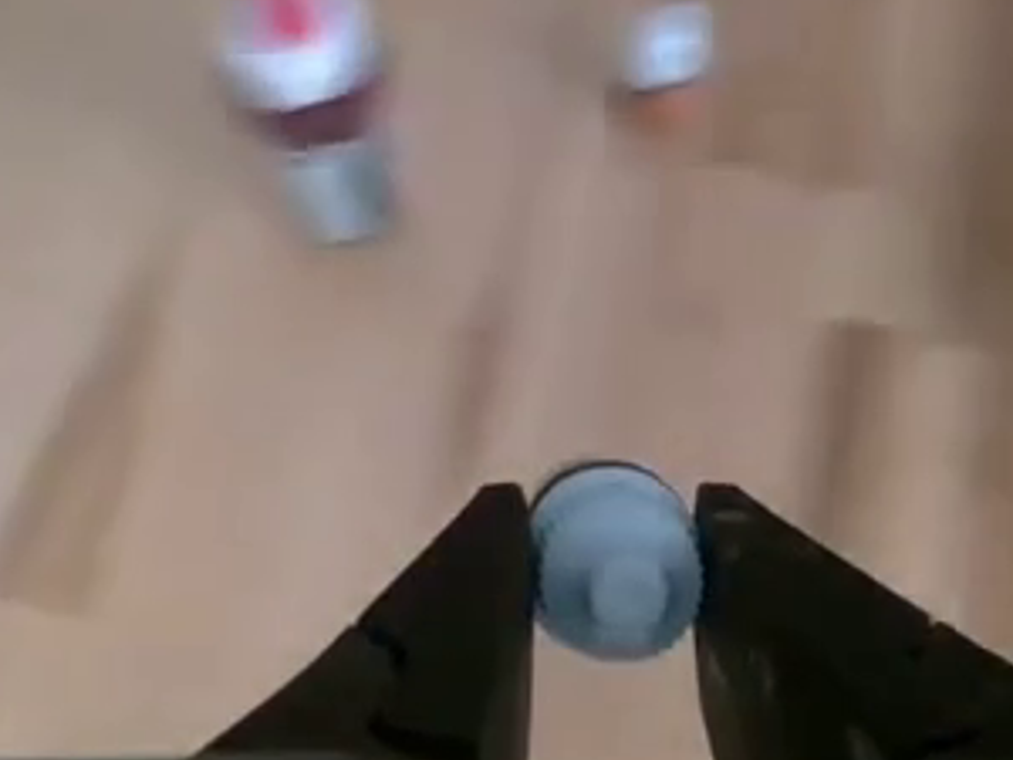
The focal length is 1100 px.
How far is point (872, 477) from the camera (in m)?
0.314
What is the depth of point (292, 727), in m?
0.061
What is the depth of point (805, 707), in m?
0.072
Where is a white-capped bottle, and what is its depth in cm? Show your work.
Pixel: (612, 559)
Endpoints: (616, 461), (616, 660)
Size in the image = 660 - 461 = 199 px
Real size ≈ 1.9 cm
Depth = focal length * real size / size in the image = 1100 * 1.9 / 199 = 10.5 cm
